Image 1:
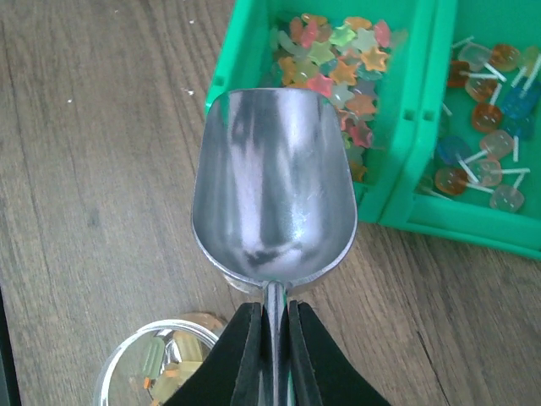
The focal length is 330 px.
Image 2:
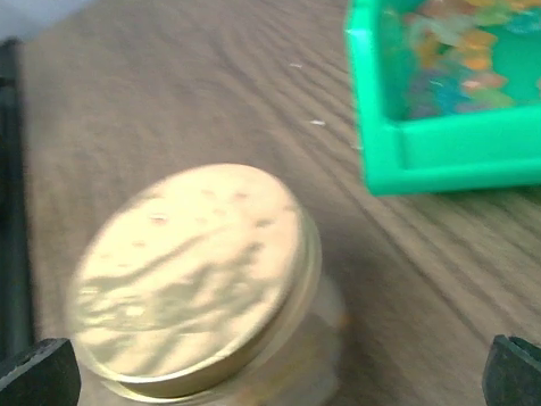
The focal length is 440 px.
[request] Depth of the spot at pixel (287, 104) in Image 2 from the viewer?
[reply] 29.1 centimetres.
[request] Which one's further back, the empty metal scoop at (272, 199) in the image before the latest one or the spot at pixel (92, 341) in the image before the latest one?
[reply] The spot at pixel (92, 341) in the image before the latest one.
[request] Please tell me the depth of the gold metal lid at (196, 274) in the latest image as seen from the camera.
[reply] 13.5 centimetres.
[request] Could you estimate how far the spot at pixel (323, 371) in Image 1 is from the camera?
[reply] 5.7 centimetres.
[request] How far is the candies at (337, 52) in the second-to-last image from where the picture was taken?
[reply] 26.7 centimetres.
